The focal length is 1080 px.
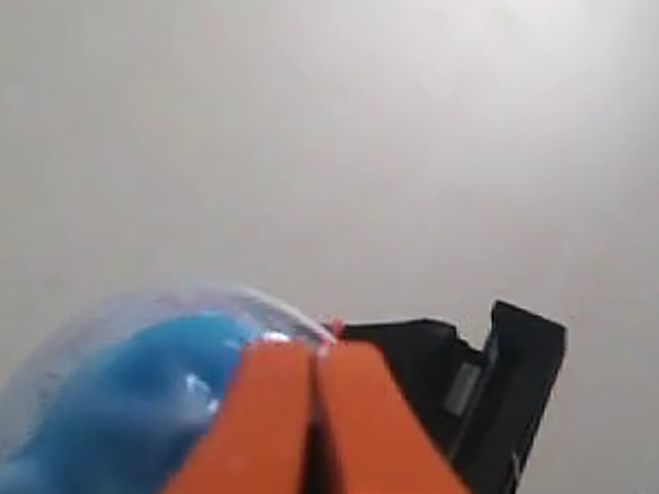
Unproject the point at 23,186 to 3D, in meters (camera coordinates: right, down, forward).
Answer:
(-0.118, -0.023, 0.417)

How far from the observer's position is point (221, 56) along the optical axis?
0.482 meters

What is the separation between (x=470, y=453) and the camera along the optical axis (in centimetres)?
27.5

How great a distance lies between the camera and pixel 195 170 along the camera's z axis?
0.452 m

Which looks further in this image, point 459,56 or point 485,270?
point 459,56

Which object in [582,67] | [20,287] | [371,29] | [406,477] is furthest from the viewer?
[582,67]

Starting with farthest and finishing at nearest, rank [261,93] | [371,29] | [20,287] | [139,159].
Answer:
[371,29], [261,93], [139,159], [20,287]

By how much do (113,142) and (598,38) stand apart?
0.289 metres

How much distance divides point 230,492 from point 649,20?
58.3 cm

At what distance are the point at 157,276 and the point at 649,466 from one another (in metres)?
0.227

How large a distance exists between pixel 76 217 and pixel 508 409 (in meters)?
0.208

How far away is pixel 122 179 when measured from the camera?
0.436 m

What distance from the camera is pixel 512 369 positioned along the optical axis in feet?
0.929

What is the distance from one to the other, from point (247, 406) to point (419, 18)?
18.31 inches

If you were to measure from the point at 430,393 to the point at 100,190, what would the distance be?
0.196 meters

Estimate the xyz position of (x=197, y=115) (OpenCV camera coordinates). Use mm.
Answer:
(-57, -56, 464)

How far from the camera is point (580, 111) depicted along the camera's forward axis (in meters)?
0.562

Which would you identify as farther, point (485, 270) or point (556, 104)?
point (556, 104)

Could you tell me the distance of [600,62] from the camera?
1.916ft

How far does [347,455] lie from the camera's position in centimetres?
9.3

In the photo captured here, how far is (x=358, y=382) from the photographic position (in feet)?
0.350

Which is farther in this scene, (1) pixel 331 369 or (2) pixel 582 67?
(2) pixel 582 67

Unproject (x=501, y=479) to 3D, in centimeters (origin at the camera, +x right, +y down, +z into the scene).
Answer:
(4.2, 5.7, 27.6)
